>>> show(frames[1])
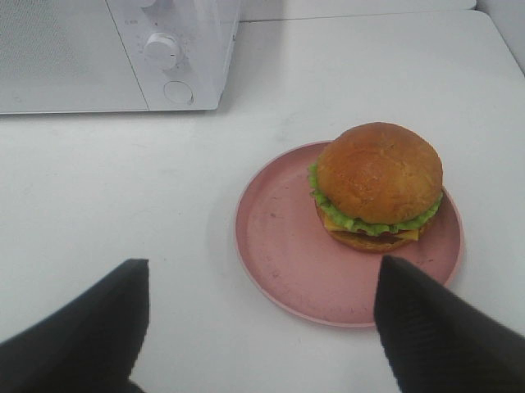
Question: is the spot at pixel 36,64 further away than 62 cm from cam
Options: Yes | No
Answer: No

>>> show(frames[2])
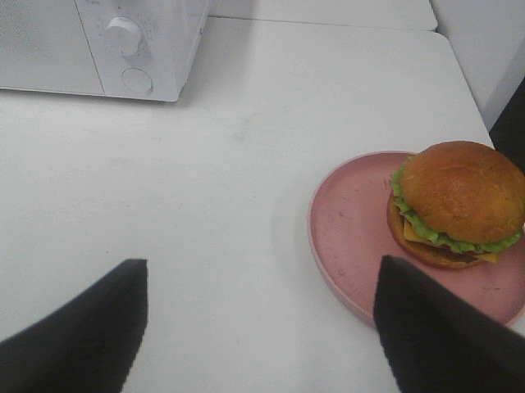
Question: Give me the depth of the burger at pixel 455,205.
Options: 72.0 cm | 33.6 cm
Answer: 33.6 cm

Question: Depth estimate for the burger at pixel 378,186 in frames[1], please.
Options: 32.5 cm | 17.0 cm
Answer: 32.5 cm

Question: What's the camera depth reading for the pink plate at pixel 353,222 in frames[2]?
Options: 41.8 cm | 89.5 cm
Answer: 41.8 cm

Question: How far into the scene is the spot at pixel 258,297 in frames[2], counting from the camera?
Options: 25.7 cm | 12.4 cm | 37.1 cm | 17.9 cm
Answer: 37.1 cm

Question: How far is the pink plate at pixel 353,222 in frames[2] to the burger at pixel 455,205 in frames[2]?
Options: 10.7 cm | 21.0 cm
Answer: 10.7 cm

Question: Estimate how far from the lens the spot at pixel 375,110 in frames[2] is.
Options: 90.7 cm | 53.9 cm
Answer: 53.9 cm

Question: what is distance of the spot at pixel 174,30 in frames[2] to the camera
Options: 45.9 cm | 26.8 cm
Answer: 45.9 cm

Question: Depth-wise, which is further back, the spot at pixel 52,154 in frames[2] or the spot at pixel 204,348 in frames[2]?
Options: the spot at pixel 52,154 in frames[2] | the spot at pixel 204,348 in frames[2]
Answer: the spot at pixel 52,154 in frames[2]

